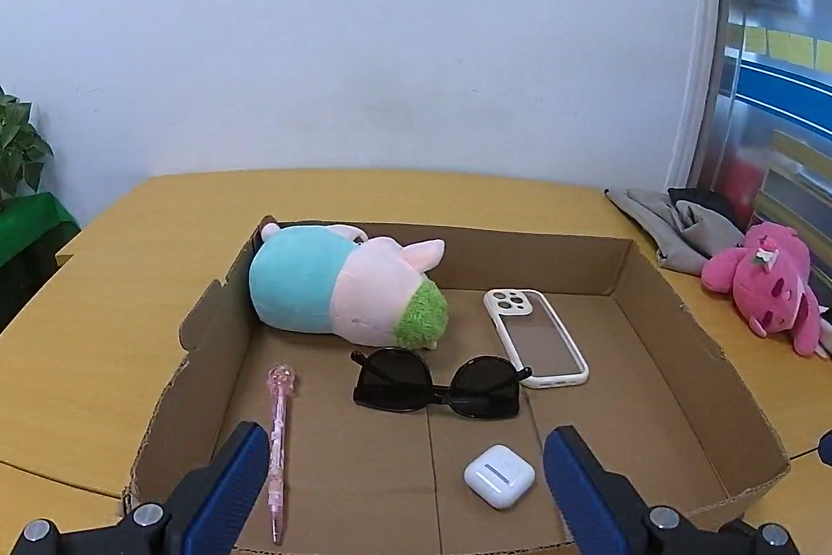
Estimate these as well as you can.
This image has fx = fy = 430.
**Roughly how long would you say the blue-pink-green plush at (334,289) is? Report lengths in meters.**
around 0.177m

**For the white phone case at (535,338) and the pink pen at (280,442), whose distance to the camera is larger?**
the white phone case

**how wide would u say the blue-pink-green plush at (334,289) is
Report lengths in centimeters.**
around 10.7cm

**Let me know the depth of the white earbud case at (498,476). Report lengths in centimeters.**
around 27.5cm

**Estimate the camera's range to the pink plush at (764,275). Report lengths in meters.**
around 0.443m

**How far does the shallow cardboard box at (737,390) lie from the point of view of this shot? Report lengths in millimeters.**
around 278mm

